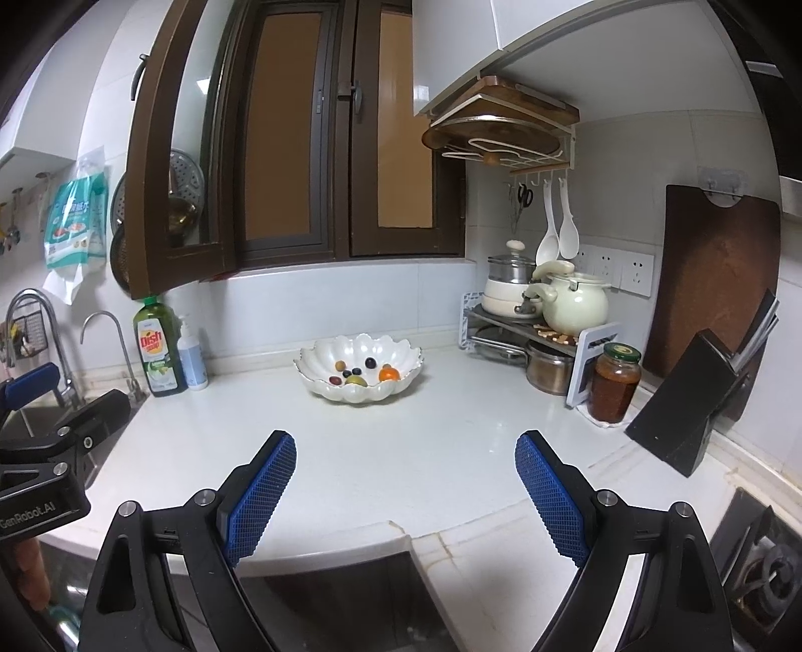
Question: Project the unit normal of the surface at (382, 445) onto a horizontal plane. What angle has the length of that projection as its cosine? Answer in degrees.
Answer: 90°

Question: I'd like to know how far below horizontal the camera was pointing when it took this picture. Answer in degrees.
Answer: 17°

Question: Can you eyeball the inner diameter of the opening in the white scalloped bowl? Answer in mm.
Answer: 265 millimetres

